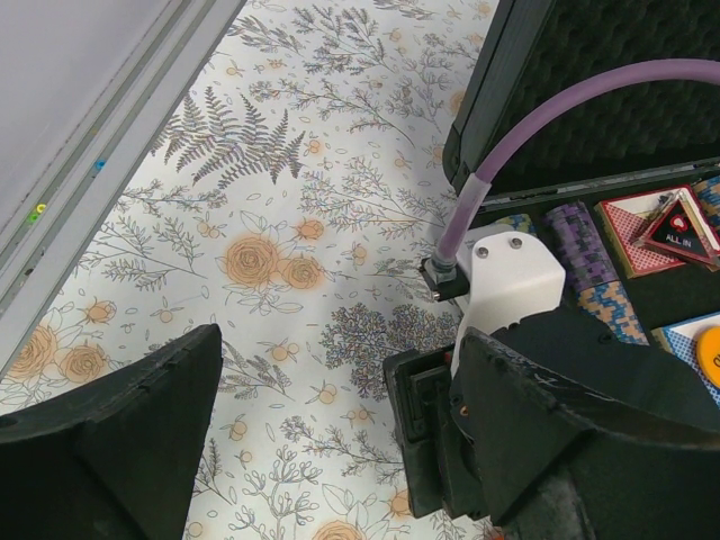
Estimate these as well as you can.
Measure how far the rail seen at column 59, row 209 and the red deck seen at column 641, row 226 are from each other.
Answer: 47.8 centimetres.
is the rail seen at column 59, row 209 further away than 20 centimetres from cam
Answer: Yes.
How far does the camera sit from the blue deck seen at column 683, row 342?
Answer: 35.9 centimetres.
How far is it from the point at column 45, row 435 over to the blue deck seen at column 683, row 342?
Answer: 40.8 centimetres.
How far from the camera would you say the point at column 327, row 509 is?
Answer: 33.3 centimetres.
What's the depth of the red deck seen at column 641, row 226 in this frame?
Answer: 39.4 centimetres.
The point at column 45, row 435 is how far from the camera?
Answer: 6.3 centimetres.
